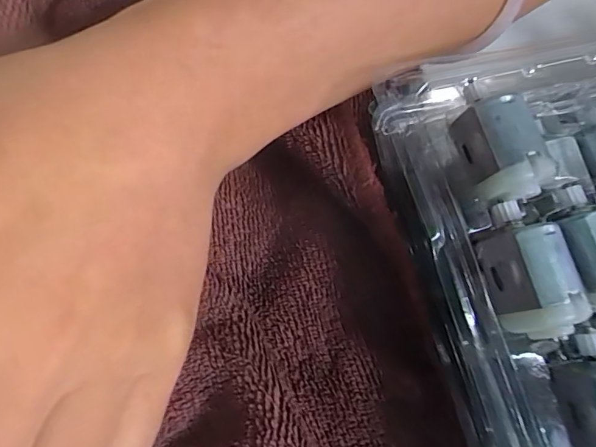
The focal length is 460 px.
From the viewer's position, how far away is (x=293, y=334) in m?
0.16

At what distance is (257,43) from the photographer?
0.389ft

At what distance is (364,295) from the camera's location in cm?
16.0

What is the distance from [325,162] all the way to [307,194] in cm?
1.5

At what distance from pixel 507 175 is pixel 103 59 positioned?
0.330ft

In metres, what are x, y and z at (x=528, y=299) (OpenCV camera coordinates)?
(0.054, 0.018, 0.113)

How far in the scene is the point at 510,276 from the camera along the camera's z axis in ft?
0.39

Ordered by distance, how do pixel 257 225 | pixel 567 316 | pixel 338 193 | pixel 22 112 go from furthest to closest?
pixel 257 225, pixel 338 193, pixel 567 316, pixel 22 112

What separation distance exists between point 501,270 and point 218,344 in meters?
0.08

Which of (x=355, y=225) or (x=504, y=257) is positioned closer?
(x=504, y=257)

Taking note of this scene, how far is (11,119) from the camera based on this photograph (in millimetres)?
83

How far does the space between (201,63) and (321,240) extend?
7.6 centimetres

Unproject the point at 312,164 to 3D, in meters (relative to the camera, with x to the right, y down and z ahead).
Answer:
(0.005, -0.019, 0.152)

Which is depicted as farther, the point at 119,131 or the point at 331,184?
the point at 331,184

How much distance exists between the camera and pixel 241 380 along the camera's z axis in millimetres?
127

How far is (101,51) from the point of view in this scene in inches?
3.96

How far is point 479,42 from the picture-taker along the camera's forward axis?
6.78 inches

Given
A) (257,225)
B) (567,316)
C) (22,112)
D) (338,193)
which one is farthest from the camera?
(257,225)

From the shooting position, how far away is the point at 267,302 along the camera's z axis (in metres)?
0.16

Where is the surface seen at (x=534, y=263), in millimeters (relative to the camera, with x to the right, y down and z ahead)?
(55, 9, 112)

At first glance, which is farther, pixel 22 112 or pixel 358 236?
pixel 358 236

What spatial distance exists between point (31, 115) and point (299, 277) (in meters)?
0.10

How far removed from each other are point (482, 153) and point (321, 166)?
4.9 cm
